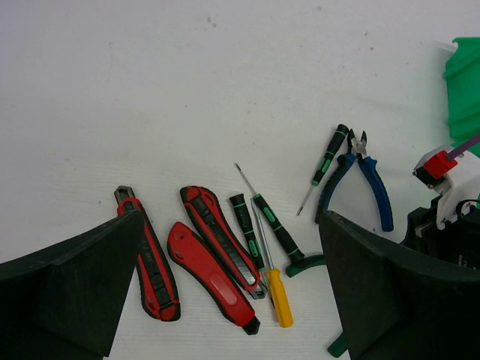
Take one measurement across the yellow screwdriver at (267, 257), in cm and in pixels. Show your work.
Actual size ≈ 15.5 cm
Endpoints: (252, 199), (287, 327)
Size in pixels = √((287 − 252)² + (327 − 199)²) = 133 px
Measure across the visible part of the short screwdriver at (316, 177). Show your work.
Actual size ≈ 14.6 cm
Endpoints: (296, 215), (345, 125)
Size in pixels = √((345 − 296)² + (215 − 125)²) = 102 px
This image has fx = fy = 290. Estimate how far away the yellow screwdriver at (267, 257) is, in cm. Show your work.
Distance from the camera = focal length × actual size ÷ size in pixels = 290 × 15.5 ÷ 133 = 33.8 cm
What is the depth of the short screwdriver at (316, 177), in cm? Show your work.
Distance from the camera = focal length × actual size ÷ size in pixels = 290 × 14.6 ÷ 102 = 41.5 cm
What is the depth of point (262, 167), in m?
0.38
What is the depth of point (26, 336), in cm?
7.1
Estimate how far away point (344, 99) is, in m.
0.44
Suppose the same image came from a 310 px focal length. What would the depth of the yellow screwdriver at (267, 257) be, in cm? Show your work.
Distance from the camera = focal length × actual size ÷ size in pixels = 310 × 15.5 ÷ 133 = 36.1 cm
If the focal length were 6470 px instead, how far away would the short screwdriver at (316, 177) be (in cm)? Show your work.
Distance from the camera = focal length × actual size ÷ size in pixels = 6470 × 14.6 ÷ 102 = 926.1 cm
